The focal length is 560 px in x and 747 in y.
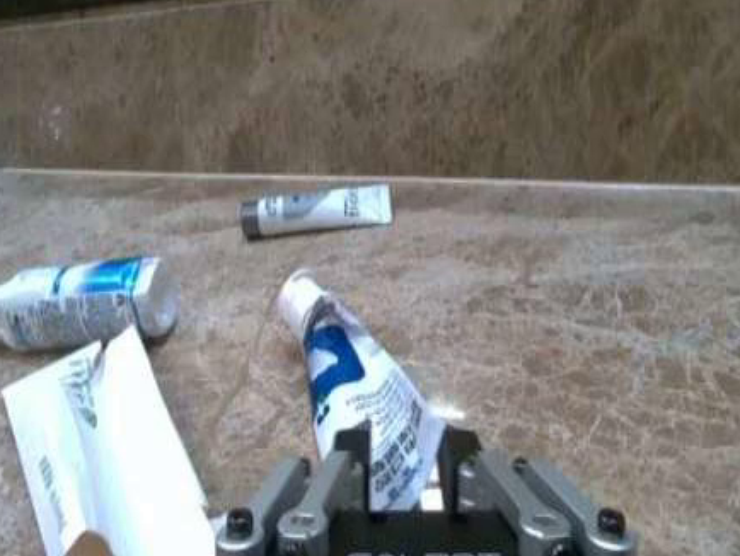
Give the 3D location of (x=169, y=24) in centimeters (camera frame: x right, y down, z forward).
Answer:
(-18.8, -17.9, 52.1)

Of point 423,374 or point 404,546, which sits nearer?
point 404,546

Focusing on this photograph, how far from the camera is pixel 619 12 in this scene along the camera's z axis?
37.9cm

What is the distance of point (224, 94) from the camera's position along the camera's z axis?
522 millimetres

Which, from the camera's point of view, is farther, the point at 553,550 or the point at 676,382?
the point at 676,382

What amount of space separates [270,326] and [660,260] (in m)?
0.242

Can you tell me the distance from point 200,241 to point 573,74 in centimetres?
30.4

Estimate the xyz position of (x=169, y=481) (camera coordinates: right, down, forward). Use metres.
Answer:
(-0.083, 0.064, 0.233)

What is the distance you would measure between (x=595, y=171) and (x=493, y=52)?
0.104m

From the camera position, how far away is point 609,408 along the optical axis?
25.4 cm

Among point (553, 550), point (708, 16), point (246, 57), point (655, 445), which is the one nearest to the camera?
point (553, 550)

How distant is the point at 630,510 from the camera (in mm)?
213

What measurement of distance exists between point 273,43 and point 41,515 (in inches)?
13.98

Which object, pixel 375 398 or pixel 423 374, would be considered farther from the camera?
pixel 423 374

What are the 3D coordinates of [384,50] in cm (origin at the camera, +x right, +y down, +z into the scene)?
(1.2, -13.9, 45.1)

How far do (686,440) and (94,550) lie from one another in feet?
0.779

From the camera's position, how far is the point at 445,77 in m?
0.439

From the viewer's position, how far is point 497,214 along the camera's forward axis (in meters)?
0.410

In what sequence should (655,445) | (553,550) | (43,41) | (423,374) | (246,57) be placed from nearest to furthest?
(553,550) → (655,445) → (423,374) → (246,57) → (43,41)

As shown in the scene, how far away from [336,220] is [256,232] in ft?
0.205

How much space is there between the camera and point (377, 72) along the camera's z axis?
45.9 centimetres

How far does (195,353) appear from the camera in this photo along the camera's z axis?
332mm

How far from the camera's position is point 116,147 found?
59.4 centimetres
